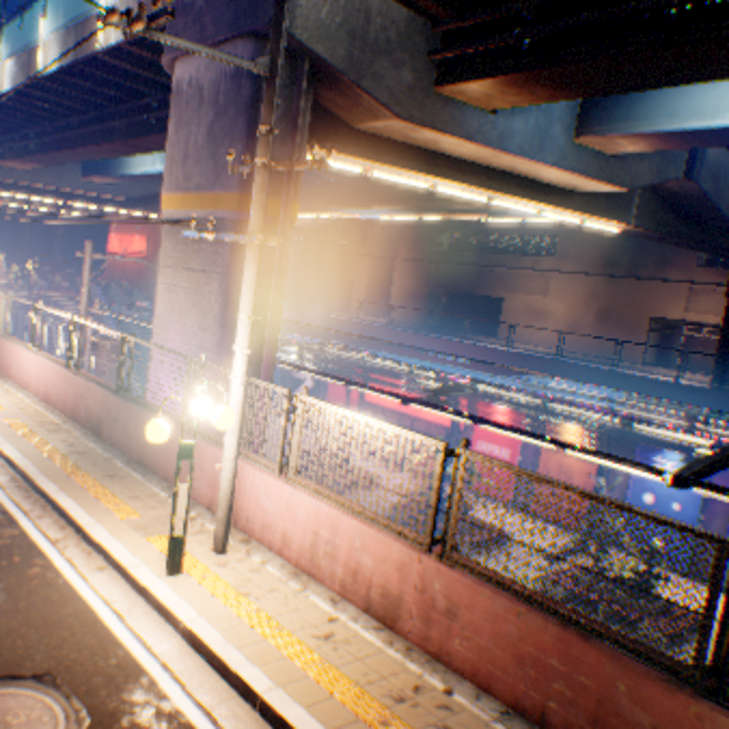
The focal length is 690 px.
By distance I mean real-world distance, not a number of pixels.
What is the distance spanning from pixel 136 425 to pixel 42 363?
5.06 meters

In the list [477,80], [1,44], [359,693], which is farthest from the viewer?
[1,44]

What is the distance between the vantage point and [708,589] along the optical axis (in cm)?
566

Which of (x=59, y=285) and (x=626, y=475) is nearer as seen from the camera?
(x=626, y=475)

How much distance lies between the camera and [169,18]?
6676mm

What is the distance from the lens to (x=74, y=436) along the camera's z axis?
1304cm

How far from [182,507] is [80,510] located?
8.14ft

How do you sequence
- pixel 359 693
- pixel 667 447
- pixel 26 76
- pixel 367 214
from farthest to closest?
pixel 367 214 → pixel 667 447 → pixel 26 76 → pixel 359 693

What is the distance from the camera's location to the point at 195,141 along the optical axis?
1357cm

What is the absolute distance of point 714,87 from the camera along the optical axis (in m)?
16.6

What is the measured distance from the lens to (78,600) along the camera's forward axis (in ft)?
24.6

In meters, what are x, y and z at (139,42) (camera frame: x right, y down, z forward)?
(-6.33, -9.03, 18.33)

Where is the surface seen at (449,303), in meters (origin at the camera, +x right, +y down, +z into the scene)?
(7.05, -5.60, 64.62)

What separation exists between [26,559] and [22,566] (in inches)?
7.5

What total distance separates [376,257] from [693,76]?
56.4m

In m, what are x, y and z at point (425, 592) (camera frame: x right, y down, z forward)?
(0.57, 2.37, 7.47)

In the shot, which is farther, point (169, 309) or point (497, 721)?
point (169, 309)

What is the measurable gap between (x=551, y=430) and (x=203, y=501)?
24.3 meters

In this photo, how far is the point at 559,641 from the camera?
6.47 meters

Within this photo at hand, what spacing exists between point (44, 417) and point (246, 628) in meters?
9.04

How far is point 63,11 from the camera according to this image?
802 inches

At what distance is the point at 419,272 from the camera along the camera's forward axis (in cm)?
6442

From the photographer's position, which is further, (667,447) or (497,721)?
(667,447)
